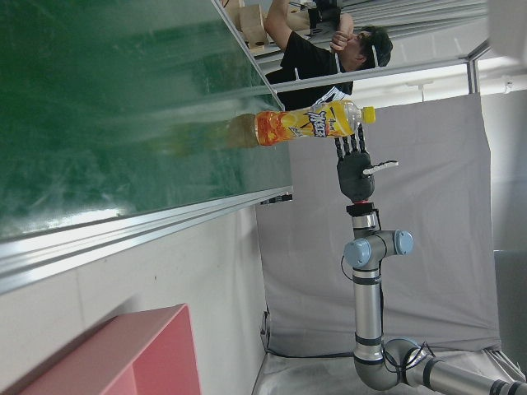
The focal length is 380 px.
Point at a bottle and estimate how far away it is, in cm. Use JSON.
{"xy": [338, 118], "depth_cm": 74.4}
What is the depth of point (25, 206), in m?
0.152
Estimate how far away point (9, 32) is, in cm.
15.1
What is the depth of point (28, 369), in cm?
38.9
